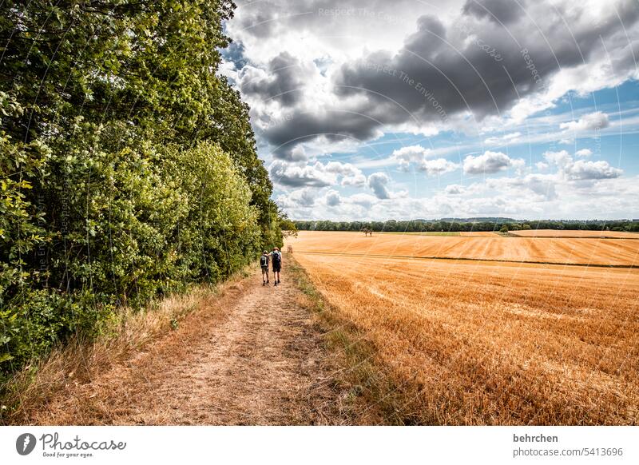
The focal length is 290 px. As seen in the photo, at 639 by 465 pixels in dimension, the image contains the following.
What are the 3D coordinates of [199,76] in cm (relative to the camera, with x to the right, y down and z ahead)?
(-387, -502, 934)

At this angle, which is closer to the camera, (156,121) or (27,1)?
(27,1)

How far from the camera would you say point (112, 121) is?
704 centimetres

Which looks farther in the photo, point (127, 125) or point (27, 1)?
point (127, 125)

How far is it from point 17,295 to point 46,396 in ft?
6.04

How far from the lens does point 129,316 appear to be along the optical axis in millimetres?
7992

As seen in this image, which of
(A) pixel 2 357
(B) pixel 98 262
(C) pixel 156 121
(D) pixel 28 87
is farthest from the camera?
(C) pixel 156 121

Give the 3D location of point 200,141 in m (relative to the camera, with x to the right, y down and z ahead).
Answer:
(-7.14, -5.47, 17.36)

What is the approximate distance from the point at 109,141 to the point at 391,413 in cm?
847

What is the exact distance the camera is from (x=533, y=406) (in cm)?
458

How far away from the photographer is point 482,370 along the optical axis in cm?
574

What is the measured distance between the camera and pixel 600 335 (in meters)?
8.52

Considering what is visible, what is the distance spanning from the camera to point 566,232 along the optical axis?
52.6m

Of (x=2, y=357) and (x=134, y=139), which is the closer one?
(x=2, y=357)

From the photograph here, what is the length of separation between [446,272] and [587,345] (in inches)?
802

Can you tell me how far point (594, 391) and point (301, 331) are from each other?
6919mm

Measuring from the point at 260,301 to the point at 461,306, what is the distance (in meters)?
9.49

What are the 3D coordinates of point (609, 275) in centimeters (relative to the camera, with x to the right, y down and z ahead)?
(2275, 336, 2280)

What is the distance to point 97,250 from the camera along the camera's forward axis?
7102mm

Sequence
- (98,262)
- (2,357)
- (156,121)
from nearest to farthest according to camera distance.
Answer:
(2,357) → (98,262) → (156,121)

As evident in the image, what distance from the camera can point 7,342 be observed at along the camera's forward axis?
477 centimetres

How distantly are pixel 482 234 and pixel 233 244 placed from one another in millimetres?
62769

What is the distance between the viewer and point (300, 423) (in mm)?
4559
